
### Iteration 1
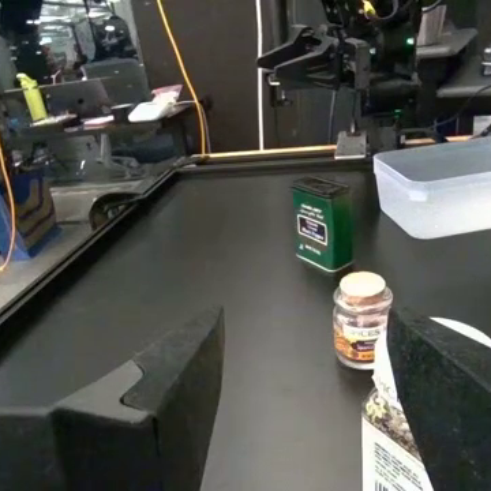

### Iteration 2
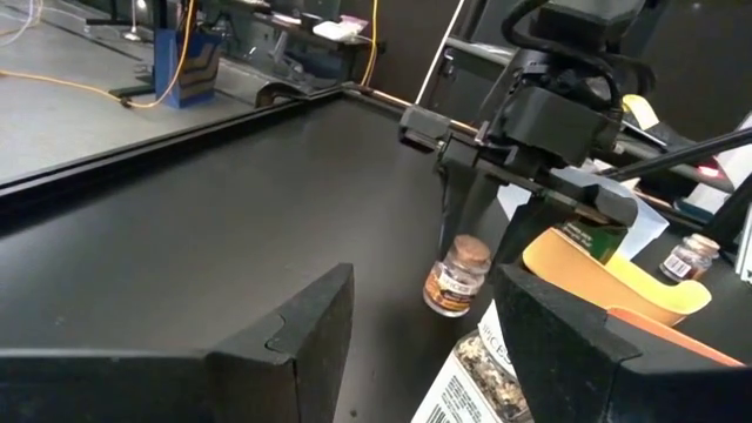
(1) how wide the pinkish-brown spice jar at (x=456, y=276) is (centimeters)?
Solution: Maybe 3.9 centimetres.
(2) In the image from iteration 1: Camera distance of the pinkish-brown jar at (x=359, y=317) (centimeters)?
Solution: Maybe 29.1 centimetres.
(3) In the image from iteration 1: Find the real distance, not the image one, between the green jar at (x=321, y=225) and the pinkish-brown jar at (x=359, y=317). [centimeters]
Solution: Roughly 14.8 centimetres in a straight line.
